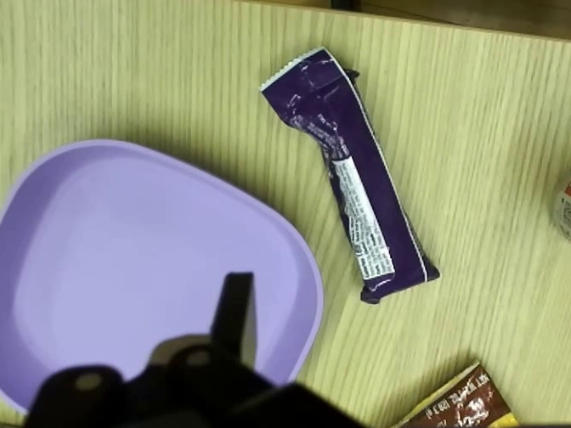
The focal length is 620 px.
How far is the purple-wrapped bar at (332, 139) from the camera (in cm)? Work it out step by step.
Physical span ≈ 13.8 cm
Edges: (294, 60), (404, 288)
Apparent span = √((404 − 294)² + (288 − 60)²) = 253 px
Distance = focal length × physical span / apparent span = 620 × 13.8 / 253 = 33.8 cm
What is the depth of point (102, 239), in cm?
36.3
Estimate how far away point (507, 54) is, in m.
0.33
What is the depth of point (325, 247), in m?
0.36
